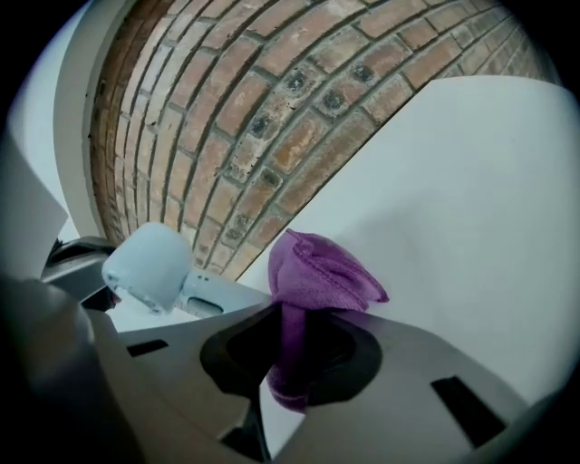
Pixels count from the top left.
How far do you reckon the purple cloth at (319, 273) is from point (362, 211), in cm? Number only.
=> 10.6
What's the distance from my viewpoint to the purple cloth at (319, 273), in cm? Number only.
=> 9.3
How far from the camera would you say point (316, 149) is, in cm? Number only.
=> 21.4
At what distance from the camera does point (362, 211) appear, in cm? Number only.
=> 15.5
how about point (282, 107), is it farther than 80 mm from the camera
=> yes
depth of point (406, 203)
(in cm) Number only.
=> 10.9
